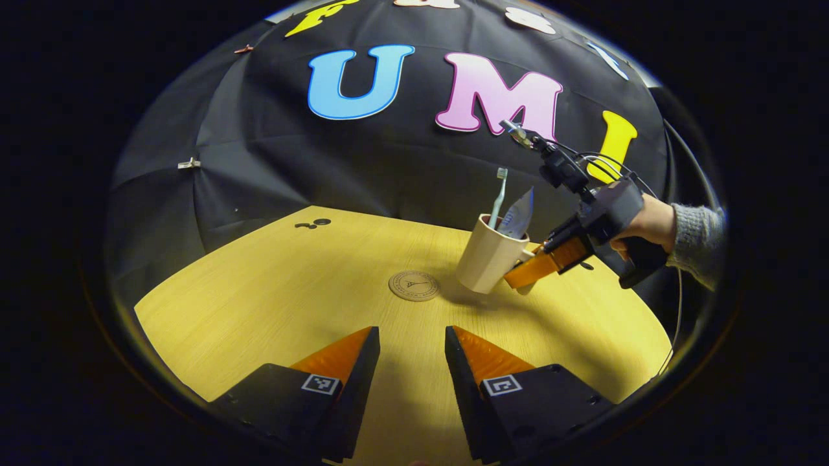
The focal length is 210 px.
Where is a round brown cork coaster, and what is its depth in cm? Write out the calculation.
Position in the image: (414, 285)
Edges: (388, 286), (439, 286)
Size in pixels = 439 - 388 = 51 px
Actual size ≈ 9.2 cm
Distance = focal length * actual size / size in pixels = 210 * 9.2 / 51 = 37.9 cm
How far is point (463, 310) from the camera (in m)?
0.31
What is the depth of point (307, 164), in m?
0.58
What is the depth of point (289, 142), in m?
0.52
